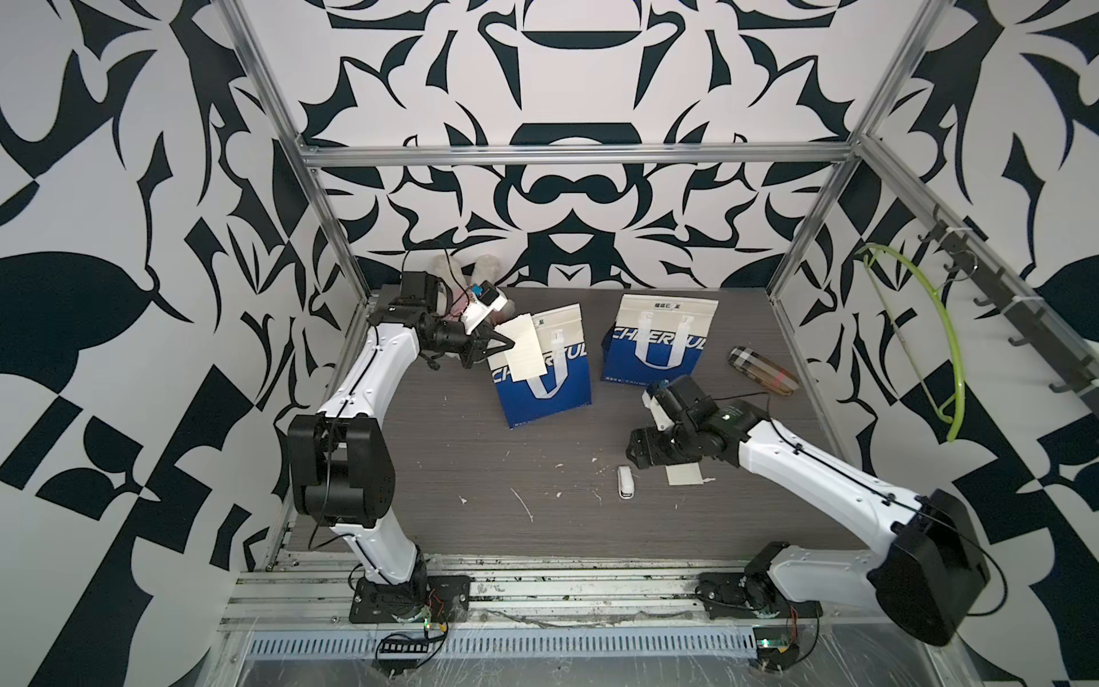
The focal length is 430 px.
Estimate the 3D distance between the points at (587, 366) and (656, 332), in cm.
16.1
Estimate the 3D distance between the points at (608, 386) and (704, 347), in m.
0.238
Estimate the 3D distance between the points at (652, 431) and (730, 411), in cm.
17.3
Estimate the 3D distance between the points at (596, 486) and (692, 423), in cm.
32.6
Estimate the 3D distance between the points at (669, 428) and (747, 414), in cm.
16.3
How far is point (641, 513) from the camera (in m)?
0.854
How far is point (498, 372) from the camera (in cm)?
84.2
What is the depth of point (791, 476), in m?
0.518
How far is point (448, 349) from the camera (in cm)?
74.7
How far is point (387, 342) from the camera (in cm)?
58.5
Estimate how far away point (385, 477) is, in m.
0.504
